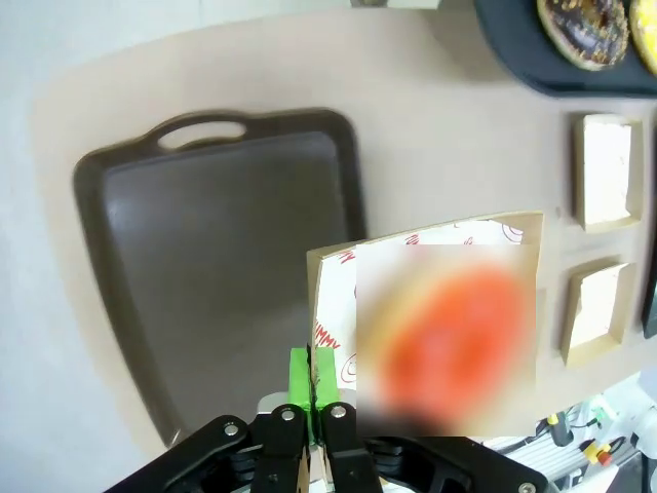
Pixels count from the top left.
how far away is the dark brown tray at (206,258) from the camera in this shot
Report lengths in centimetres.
37 centimeters.
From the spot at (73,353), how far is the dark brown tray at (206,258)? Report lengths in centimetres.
26 centimeters.
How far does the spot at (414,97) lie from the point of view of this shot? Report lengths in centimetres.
35 centimeters.
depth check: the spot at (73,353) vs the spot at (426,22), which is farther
The spot at (73,353).
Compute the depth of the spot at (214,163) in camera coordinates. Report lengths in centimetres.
34 centimeters.
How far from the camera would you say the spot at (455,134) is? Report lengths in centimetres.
36 centimeters.
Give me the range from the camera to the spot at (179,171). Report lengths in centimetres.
34 centimeters.
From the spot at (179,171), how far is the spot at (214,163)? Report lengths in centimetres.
4 centimeters.
